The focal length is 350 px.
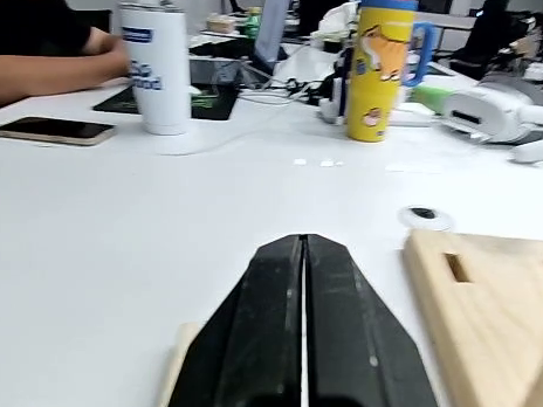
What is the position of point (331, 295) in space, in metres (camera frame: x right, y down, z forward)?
(0.012, 0.018, 0.067)

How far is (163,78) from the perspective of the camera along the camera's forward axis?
0.536 metres

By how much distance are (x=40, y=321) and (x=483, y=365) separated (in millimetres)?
272

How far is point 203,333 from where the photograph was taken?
0.064 meters

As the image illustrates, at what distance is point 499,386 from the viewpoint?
0.573 ft

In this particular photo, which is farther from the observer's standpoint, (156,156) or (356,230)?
(156,156)

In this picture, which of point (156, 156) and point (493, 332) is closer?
point (493, 332)

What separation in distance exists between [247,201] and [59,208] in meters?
0.182

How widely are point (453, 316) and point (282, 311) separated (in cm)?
19.8

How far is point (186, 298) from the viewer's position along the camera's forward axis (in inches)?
10.12

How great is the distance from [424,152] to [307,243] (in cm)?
55.1

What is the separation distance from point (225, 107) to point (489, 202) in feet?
1.693

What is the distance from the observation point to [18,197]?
380mm

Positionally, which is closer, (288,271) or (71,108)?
(288,271)

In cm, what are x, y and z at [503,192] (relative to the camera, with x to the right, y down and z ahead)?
(30.7, -1.5, 44.8)

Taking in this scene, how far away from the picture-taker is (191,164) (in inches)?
18.71

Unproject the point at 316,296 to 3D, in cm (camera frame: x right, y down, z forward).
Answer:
(0.9, 1.8, 6.7)

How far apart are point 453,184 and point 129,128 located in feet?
1.633

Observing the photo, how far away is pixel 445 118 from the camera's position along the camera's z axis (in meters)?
0.685

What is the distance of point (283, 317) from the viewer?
6.3 cm

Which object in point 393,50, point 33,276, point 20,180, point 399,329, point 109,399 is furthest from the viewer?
point 393,50

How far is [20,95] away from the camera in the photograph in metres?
0.689

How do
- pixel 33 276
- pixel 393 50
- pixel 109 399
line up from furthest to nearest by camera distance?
pixel 393 50
pixel 33 276
pixel 109 399
